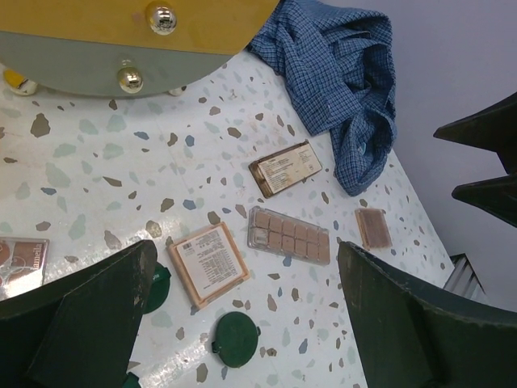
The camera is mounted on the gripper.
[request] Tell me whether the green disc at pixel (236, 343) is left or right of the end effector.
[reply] My answer: left.
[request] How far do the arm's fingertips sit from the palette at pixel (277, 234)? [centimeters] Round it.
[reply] approx 25 centimeters
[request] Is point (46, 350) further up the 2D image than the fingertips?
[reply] No.
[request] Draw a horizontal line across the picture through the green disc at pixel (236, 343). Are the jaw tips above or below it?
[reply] The jaw tips appear above the green disc at pixel (236, 343) in the picture.
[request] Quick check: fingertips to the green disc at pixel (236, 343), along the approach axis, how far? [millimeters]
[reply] 22 millimeters in the pointing direction.
